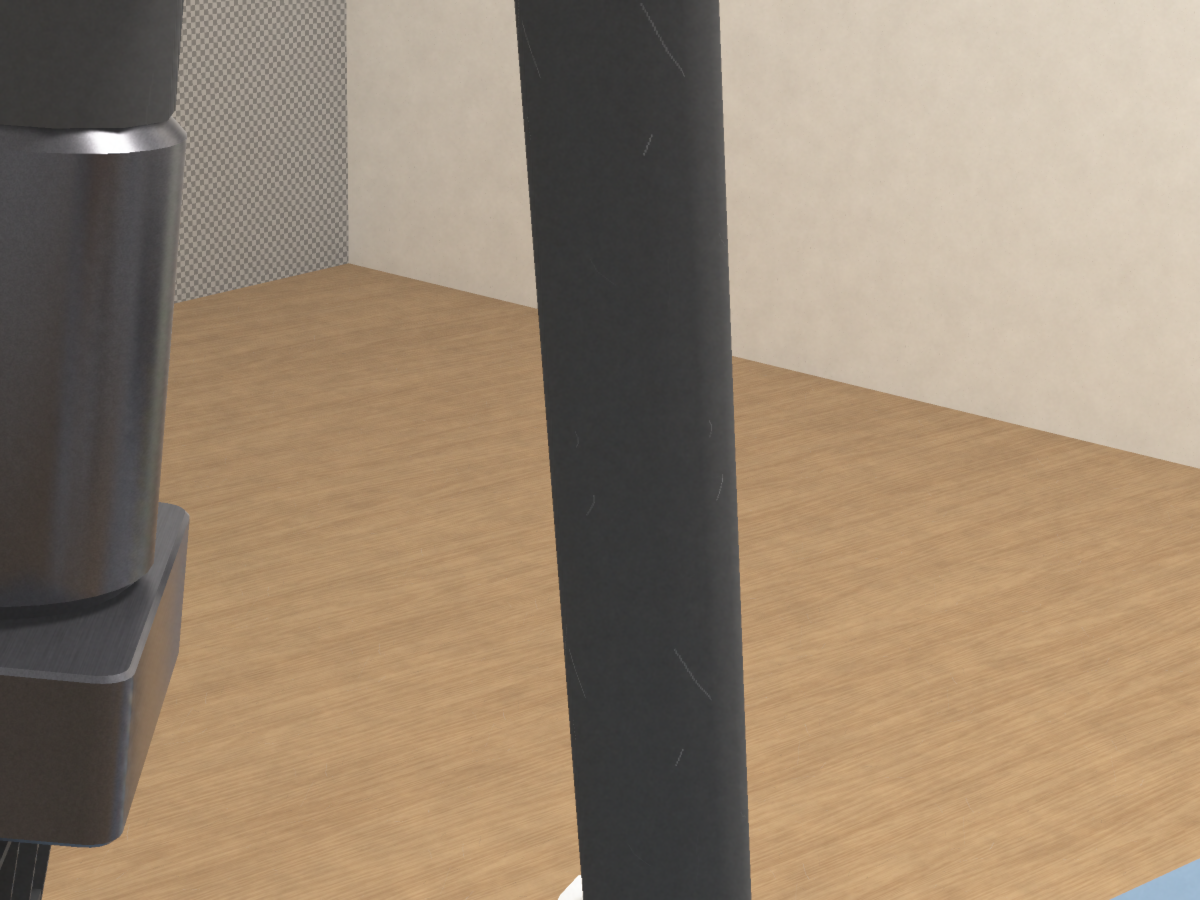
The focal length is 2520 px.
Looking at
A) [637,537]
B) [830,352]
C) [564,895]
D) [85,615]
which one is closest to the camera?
[85,615]

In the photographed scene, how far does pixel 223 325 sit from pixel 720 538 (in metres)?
4.221

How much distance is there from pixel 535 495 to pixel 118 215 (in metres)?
3.556

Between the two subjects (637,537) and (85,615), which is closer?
(85,615)

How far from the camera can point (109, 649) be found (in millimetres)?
348

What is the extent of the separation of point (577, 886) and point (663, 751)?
9.4cm

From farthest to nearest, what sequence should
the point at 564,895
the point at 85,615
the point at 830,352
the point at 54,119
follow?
the point at 830,352
the point at 564,895
the point at 85,615
the point at 54,119

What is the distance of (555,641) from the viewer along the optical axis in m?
3.334

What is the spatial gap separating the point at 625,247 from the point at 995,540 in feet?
10.478

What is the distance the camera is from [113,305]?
1.139ft

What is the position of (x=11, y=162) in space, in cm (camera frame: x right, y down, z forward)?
(-7.8, -3.8, 33.3)

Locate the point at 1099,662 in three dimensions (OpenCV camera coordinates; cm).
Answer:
(65.4, 27.8, 330.5)

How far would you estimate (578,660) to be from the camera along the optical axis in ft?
2.237

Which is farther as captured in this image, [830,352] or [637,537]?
[830,352]

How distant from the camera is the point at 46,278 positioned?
1.113ft

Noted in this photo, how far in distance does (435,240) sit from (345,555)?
1.602 meters

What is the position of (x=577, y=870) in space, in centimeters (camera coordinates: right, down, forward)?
(-2.4, 45.3, 271.7)

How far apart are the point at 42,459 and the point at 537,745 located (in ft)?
8.848

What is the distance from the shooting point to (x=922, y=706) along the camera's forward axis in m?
3.156

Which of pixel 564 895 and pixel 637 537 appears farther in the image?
pixel 564 895

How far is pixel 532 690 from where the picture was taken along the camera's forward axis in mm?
3177

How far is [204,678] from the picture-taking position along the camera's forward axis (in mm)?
3191

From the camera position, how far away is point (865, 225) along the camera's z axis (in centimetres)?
442.0
